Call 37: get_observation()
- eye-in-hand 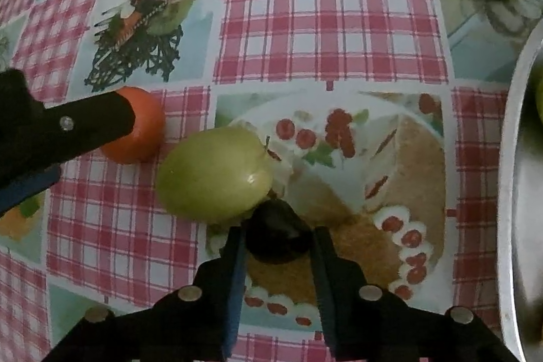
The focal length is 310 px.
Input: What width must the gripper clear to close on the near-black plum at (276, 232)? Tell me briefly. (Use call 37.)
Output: My estimate is 2.6 cm.
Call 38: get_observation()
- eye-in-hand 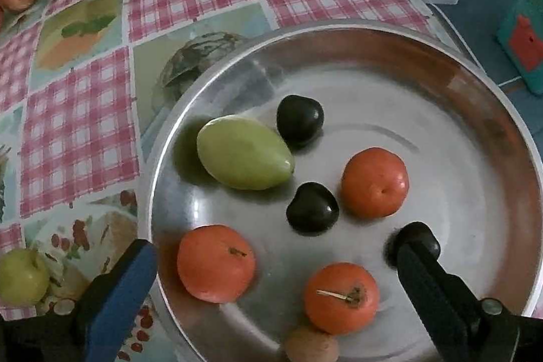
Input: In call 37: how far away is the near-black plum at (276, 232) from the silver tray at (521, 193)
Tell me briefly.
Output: ~12.1 cm
